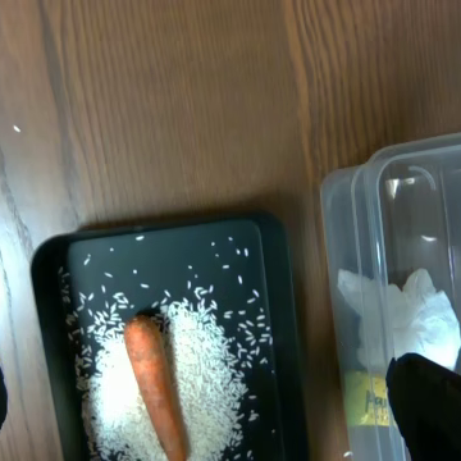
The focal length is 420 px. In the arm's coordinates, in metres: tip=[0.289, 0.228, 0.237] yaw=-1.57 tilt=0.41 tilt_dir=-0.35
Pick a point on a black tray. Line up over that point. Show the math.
Black tray: at (169, 249)
Going straight down, the gripper lands at: (148, 250)
Gap right in the image ≈ 0.016 m
Gap up in the image ≈ 0.000 m
Image right, in the arm's axes = (cos(yaw), sin(yaw)) = (cos(-1.57), sin(-1.57)) = (0.001, -1.000)
Image up, in the arm's axes = (-sin(yaw), cos(yaw)) = (1.000, 0.001)
Move = gap right × image right + gap up × image up = 0.016 × (0.001, -1.000) + 0.000 × (1.000, 0.001) = (0.000, -0.016) m
New position = tip + move = (0.289, 0.228) + (0.000, -0.016) = (0.289, 0.212) m
Length of the move = √(0.000² + (-0.016)²) = 0.016 m
Lined up before moving (within 0.02 m)? 0.016 < 0.02, so yes
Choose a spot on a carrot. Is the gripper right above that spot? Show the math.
Carrot: at (144, 341)
Going straight down, the gripper lands at: (148, 250)
Gap right in the image ≈ -0.005 m
Gap up in the image ≈ -0.068 m
Image right, in the arm's axes = (cos(yaw), sin(yaw)) = (cos(-1.57), sin(-1.57)) = (0.001, -1.000)
Image up, in the arm's axes = (-sin(yaw), cos(yaw)) = (1.000, 0.001)
Move = gap right × image right + gap up × image up = -0.005 × (0.001, -1.000) + (-0.068) × (1.000, 0.001) = (-0.068, 0.005) m
New position = tip + move = (0.289, 0.228) + (-0.068, 0.005) = (0.221, 0.233) m
Length of the move = √((-0.068)² + 0.005²) = 0.068 m
Lined up (within 0.02 m)? 0.068 ≥ 0.02, so no
